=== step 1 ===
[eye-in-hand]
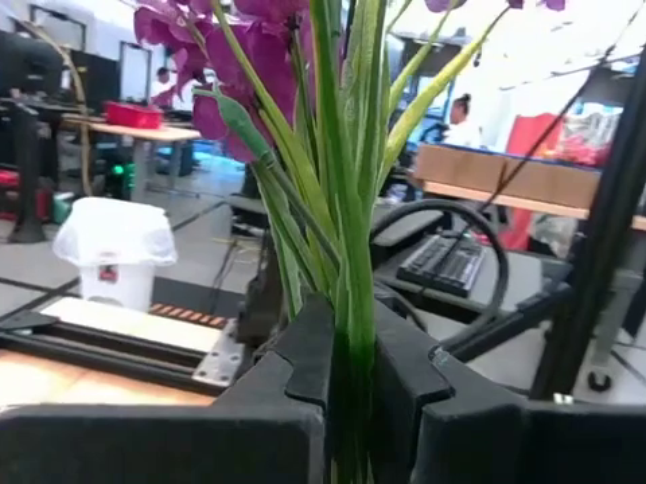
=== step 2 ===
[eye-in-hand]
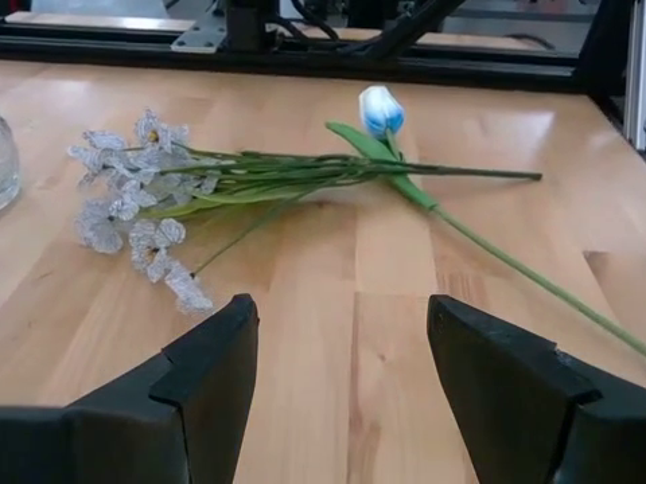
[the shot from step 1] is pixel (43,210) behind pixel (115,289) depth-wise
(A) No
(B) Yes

B

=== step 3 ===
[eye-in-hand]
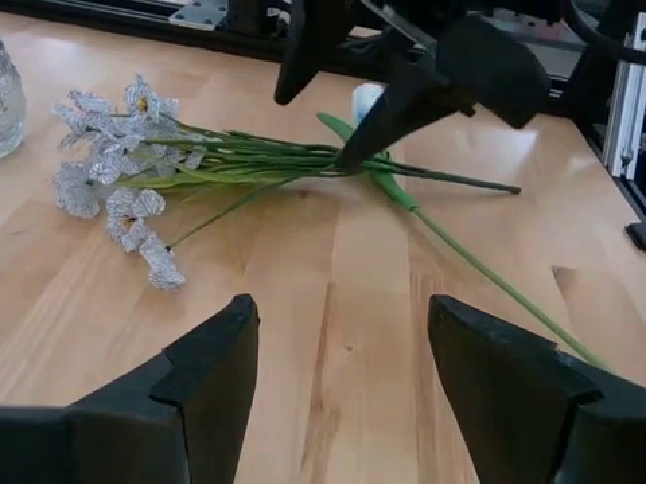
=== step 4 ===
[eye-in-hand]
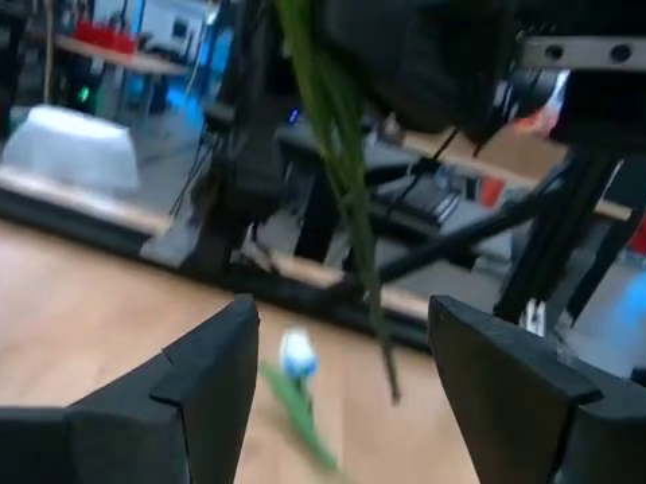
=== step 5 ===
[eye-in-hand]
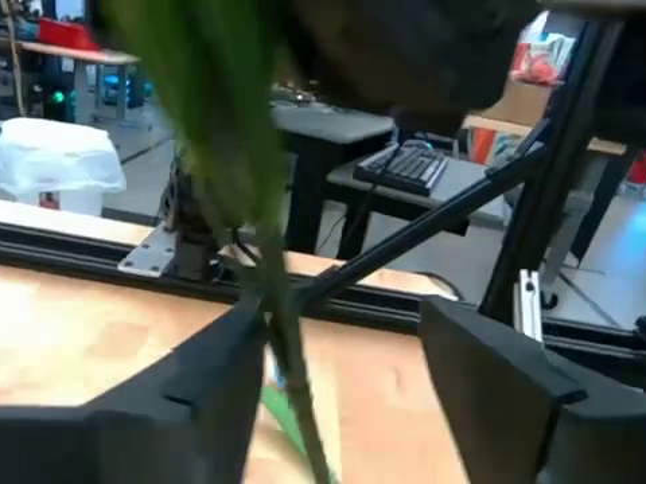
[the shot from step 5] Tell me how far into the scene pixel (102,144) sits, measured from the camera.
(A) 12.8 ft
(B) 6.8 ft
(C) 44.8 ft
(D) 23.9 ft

B

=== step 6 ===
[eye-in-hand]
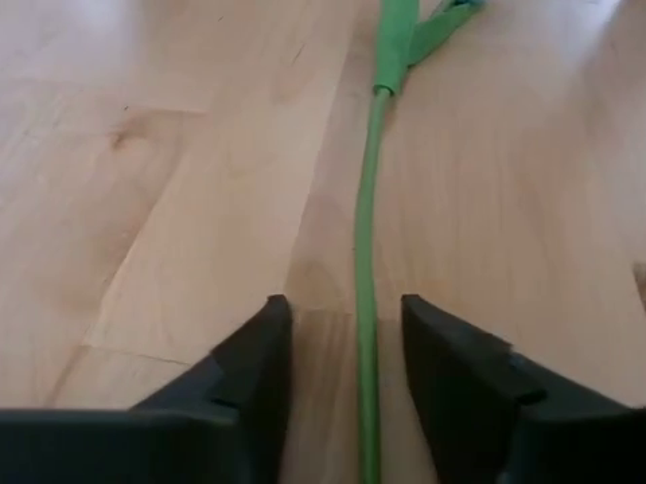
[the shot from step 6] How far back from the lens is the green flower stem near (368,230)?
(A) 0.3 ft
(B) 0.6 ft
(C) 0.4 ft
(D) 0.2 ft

C

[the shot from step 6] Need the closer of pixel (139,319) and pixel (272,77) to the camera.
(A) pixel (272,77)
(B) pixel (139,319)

B

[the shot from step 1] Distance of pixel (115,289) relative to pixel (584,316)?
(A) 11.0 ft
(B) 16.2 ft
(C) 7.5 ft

C

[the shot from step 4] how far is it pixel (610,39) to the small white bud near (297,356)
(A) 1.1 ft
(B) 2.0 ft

A

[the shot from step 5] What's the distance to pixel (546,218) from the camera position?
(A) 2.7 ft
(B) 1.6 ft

B

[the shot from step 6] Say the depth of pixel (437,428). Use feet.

0.3 ft

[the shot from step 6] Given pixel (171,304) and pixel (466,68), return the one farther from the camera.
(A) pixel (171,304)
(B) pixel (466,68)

B

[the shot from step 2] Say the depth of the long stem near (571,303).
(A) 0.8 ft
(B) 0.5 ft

A

